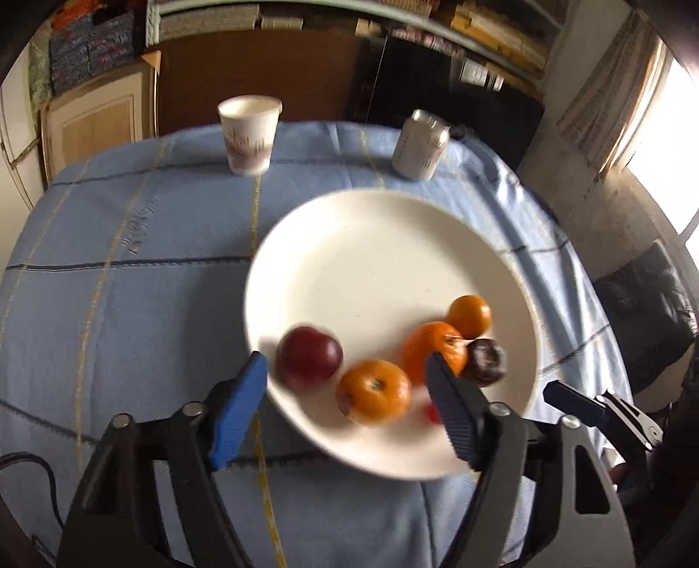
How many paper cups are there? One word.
One

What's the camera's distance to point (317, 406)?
0.153 m

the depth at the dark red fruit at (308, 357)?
0.146 m

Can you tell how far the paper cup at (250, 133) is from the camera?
0.244 m

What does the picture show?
A gripper reaches over a large white plate of fruit on a blue cloth, with a paper cup and a can behind it.

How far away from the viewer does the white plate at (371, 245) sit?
0.255 m

